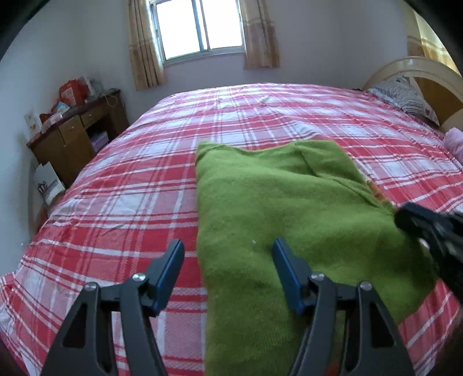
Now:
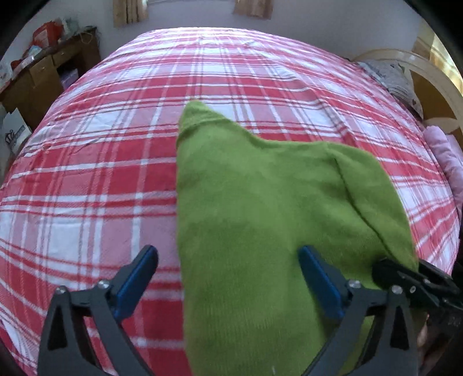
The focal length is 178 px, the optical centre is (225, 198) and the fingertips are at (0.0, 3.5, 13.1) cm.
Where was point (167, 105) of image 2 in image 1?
[188, 188]
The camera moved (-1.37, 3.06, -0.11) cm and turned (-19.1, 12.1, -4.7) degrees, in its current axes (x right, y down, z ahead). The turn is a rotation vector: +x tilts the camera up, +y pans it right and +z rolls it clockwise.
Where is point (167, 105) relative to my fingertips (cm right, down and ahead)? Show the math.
In image 1: (188, 188)
Lens distortion: too large to triangulate
Depth ≈ 19.7 cm
Right of the camera ≈ -7.4 cm
Down from the camera ≈ -12.0 cm
From the fingertips = (right, down, depth) - fingertips = (-7.4, -12.0, 19.7) - (0.0, 3.5, 13.1) = (-7.4, -15.5, 6.6) cm
Would the fingertips close on that exact spot? no
